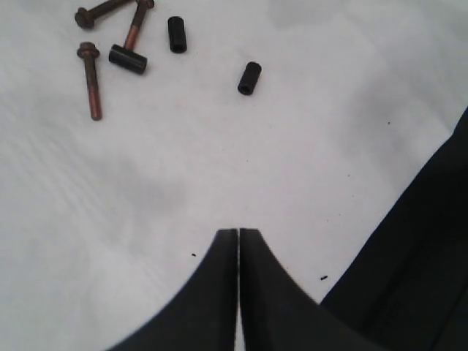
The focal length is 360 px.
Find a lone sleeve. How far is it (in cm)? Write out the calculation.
Position in the image: (249, 79)
Opposite edges: (243, 94), (256, 63)
Size in pixels = √((256 - 243)² + (94 - 63)²) = 34 px
True size ≈ 3.8 cm
Distance from the camera = focal length × true size / size in pixels = 360 × 3.8 / 34 = 40.2 cm
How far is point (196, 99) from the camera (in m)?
0.382
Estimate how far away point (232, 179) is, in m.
0.365
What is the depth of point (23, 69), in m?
0.334
